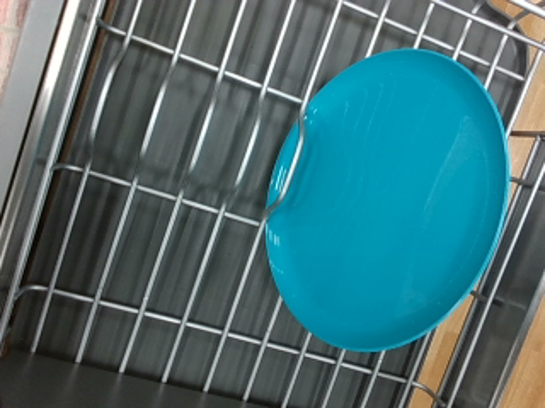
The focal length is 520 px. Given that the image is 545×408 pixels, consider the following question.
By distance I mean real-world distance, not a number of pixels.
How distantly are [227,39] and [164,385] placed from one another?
0.814 ft

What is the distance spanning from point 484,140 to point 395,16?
0.166m

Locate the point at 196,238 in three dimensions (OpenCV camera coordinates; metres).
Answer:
(-0.061, 0.026, 0.377)

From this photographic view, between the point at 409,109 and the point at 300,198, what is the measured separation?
0.096m

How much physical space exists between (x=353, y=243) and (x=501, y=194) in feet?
0.322

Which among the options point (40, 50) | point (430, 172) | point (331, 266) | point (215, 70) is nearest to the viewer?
point (40, 50)

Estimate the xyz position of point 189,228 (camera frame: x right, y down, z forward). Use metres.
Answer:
(-0.066, 0.018, 0.375)

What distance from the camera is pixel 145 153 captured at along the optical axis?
0.362 meters

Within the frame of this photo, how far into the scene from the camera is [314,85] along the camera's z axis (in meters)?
0.377

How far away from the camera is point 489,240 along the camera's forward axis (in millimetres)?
246

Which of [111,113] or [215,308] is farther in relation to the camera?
[215,308]

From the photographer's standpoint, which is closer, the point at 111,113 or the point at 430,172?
the point at 430,172

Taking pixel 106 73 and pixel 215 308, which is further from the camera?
pixel 215 308

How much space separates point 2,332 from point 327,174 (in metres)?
0.221

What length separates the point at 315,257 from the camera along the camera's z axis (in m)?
0.339

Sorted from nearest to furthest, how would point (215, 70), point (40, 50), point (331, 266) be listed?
point (40, 50)
point (331, 266)
point (215, 70)

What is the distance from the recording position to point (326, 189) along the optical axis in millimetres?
343

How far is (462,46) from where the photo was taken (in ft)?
1.310

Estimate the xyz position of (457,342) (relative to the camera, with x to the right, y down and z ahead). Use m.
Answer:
(0.134, 0.106, 0.398)

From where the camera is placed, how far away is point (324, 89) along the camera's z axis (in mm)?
349

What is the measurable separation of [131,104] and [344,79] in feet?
0.475

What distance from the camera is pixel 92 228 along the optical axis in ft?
1.188

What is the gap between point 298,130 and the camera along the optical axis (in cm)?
36.3
